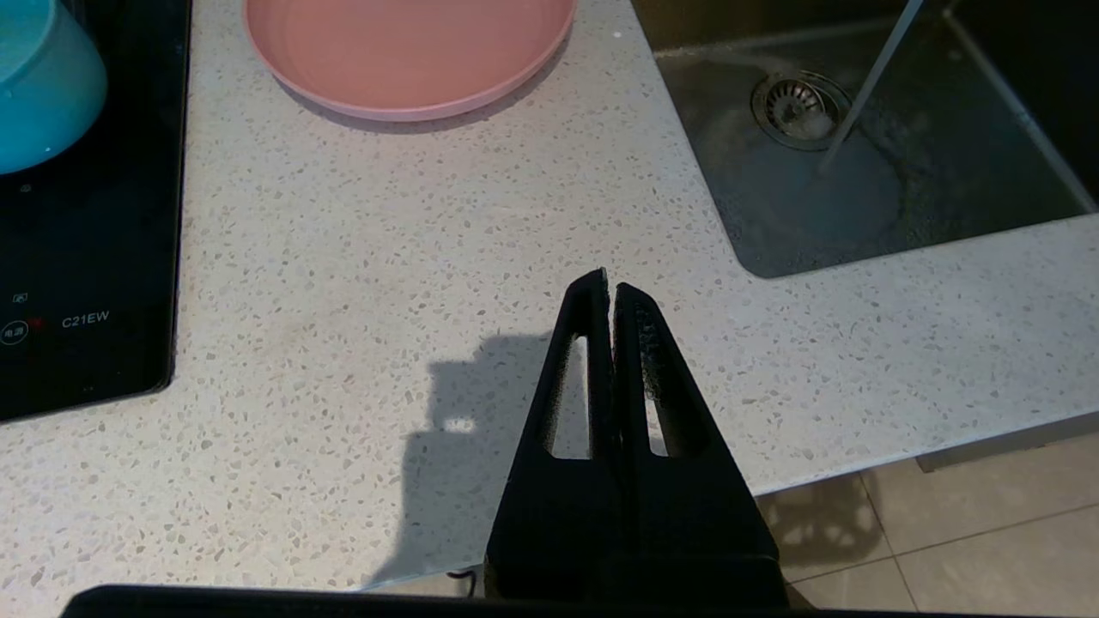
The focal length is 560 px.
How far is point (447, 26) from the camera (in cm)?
36.4
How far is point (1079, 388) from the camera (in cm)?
28.4
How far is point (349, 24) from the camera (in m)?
0.361
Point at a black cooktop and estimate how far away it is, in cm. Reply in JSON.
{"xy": [87, 257], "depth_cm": 29.1}
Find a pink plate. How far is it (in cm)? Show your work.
Location: (409, 47)
Opposite edges: (263, 61), (548, 61)
Size in pixels = 548 − 263 = 285 px
True size ≈ 16.8 cm
Distance from the camera = focal length × true size / size in pixels = 560 × 16.8 / 285 = 33.0 cm
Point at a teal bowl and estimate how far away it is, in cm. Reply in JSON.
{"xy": [39, 81], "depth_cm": 28.3}
